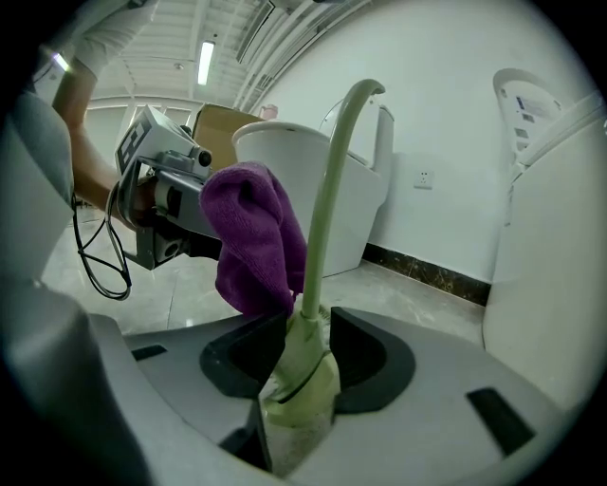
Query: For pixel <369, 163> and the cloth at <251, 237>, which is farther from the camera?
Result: Pixel <369, 163>.
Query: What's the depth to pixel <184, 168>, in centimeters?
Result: Roughly 10.8 cm.
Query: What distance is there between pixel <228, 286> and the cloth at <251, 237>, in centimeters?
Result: Roughly 5.7 cm.
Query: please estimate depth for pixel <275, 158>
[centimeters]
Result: Roughly 30.0 cm.
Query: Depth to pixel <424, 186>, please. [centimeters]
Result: Roughly 50.0 cm.
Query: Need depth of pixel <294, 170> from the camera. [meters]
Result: Roughly 0.312 m.
